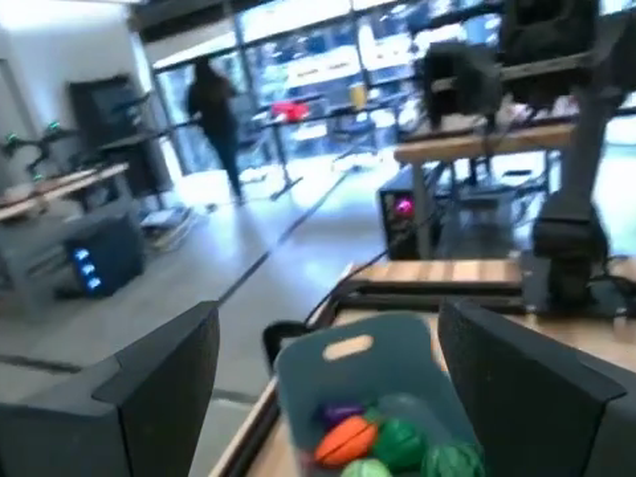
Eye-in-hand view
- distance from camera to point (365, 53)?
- 458.4 centimetres
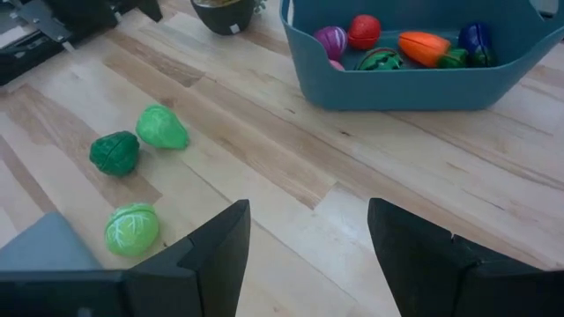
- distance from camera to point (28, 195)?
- 34.7 centimetres
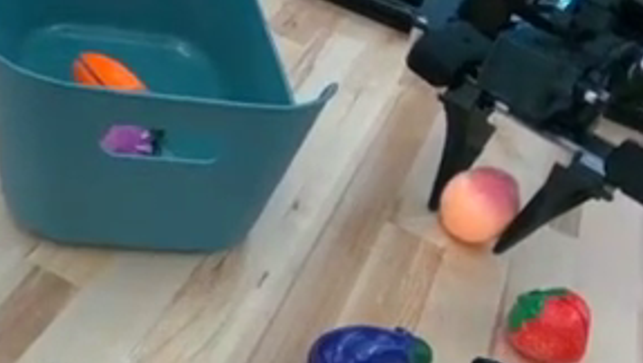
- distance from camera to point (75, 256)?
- 39.9 centimetres
